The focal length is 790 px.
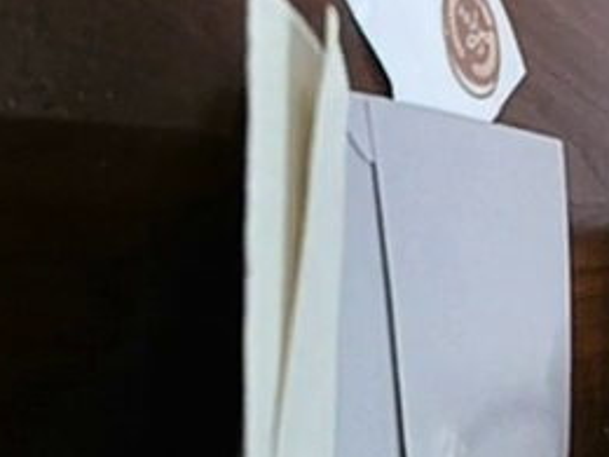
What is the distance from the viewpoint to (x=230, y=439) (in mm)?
136

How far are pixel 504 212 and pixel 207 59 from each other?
0.334 ft

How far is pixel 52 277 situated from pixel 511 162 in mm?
140

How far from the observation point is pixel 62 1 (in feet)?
0.378

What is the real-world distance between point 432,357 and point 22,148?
0.106 metres

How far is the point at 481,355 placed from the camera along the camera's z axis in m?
0.194

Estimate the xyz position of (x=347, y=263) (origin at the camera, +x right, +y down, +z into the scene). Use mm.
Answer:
(9, 7, 155)

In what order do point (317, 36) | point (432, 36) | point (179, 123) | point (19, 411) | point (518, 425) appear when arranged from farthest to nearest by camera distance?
1. point (518, 425)
2. point (432, 36)
3. point (317, 36)
4. point (179, 123)
5. point (19, 411)

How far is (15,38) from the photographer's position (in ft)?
0.358

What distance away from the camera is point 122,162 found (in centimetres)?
12.2

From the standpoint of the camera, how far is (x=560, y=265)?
0.234 metres

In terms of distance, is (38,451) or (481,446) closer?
(38,451)

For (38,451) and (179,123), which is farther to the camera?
(179,123)

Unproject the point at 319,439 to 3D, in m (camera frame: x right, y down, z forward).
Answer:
(0.003, 0.036, 0.130)

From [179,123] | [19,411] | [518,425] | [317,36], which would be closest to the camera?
[19,411]

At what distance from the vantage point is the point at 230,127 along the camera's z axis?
0.140 metres

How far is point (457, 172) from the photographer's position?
0.190 metres

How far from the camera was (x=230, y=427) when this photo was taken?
0.136 m

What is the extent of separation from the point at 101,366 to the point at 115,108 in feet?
0.133

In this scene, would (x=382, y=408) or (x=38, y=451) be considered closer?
(x=38, y=451)

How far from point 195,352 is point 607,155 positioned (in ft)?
0.650

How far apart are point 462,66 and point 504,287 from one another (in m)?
0.058

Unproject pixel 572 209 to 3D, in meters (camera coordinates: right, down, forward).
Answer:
(0.087, -0.007, 0.246)
